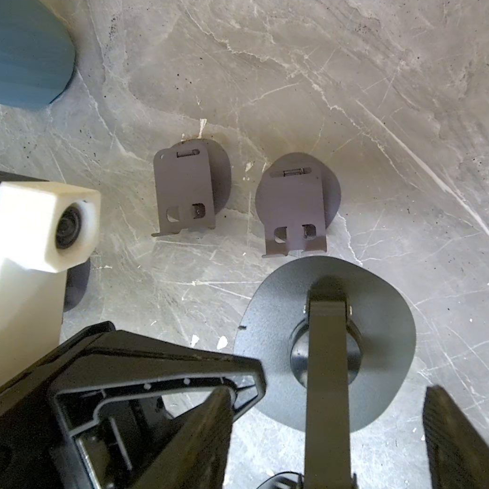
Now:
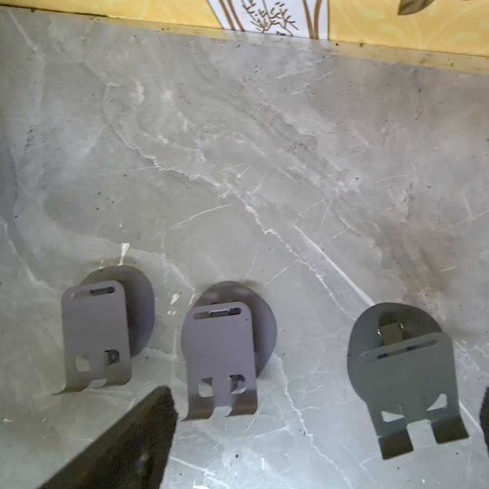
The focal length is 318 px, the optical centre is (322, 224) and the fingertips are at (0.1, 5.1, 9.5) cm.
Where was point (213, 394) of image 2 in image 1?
[287, 240]
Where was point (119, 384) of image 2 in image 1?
[206, 232]
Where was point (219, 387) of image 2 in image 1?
[293, 235]
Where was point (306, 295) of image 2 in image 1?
[368, 163]
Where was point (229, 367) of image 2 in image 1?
[302, 218]
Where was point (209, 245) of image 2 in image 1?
[279, 120]
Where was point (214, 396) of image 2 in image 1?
[288, 242]
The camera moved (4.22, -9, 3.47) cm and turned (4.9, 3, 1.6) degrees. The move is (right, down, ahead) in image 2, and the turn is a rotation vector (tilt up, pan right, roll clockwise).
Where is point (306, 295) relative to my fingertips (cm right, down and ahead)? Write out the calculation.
In image 1: (368, 163)
Lens distortion: small, but non-square pixels can throw off triangulation
Depth: about 28.6 cm
Right of the camera: about -1.5 cm
Down from the camera: about 5.9 cm
From the fingertips = (right, down, depth) - fingertips = (-1.5, 5.9, 28.6) - (0.1, 5.1, 9.5) = (-1.6, 0.8, 19.1) cm
Between the fingers? no
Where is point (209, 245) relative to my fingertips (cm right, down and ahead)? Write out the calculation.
In image 1: (279, 120)
Lens distortion: small, but non-square pixels can throw off triangulation
Depth: about 30.0 cm
Right of the camera = (x - centre x) * depth / focal length = (209 - 322) * 30.0 / 318 = -10.7 cm
Down from the camera = (y - centre y) * depth / focal length = (245 - 224) * 30.0 / 318 = 2.0 cm
From the fingertips = (right, down, depth) - fingertips = (-10.7, 2.0, 30.0) - (0.1, 5.1, 9.5) = (-10.8, -3.1, 20.5) cm
Between the fingers? no
